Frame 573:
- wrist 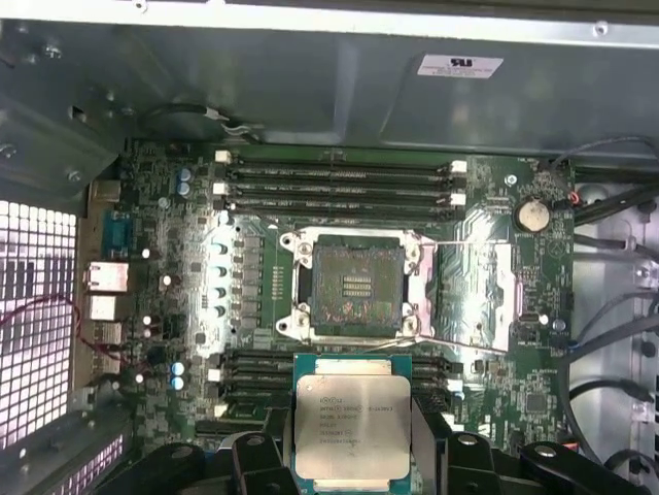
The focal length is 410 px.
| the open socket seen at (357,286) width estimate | 9 cm |
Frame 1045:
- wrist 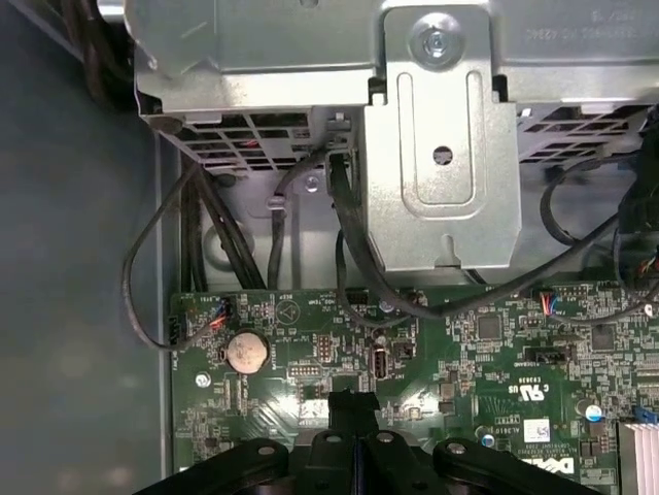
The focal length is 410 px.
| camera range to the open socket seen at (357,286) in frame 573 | 27 cm |
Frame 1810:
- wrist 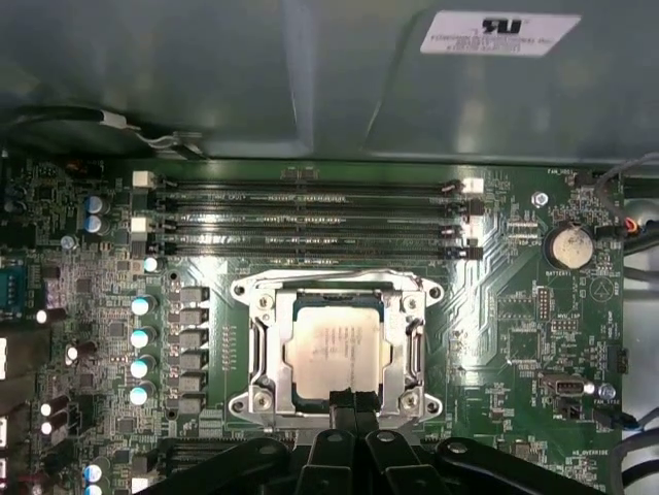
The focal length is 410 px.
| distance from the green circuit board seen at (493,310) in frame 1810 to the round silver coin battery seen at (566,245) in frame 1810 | 5 cm |
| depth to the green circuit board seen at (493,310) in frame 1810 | 20 cm |
